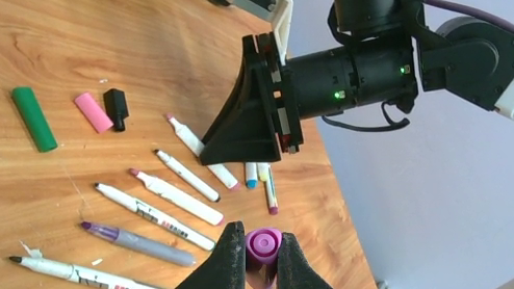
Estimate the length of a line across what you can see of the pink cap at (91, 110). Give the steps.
Physical span: about 3.0 cm
Endpoints: (80, 96), (106, 129)
Apparent span = sqrt((106 - 80)^2 + (129 - 96)^2) = 42 px
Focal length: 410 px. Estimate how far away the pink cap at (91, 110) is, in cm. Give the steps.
Depth = focal length * physical span / apparent span = 410 * 3.0 / 42 = 29.3 cm
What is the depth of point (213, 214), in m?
0.382
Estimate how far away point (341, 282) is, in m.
0.632
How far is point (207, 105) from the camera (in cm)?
46.3
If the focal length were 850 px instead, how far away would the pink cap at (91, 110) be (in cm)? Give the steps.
Depth = focal length * physical span / apparent span = 850 * 3.0 / 42 = 60.7 cm
